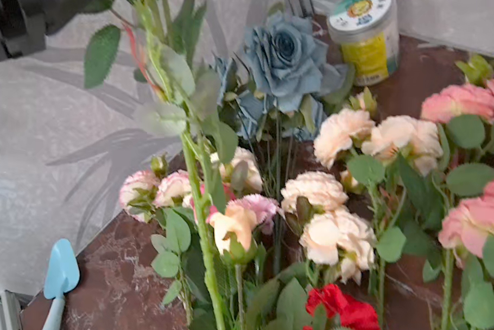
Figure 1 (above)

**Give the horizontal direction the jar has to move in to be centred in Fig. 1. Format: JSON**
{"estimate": "left"}

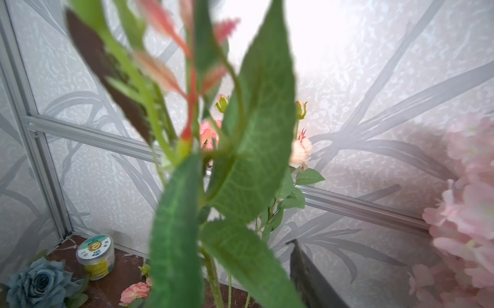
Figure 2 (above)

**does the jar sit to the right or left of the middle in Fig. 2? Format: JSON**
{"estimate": "left"}

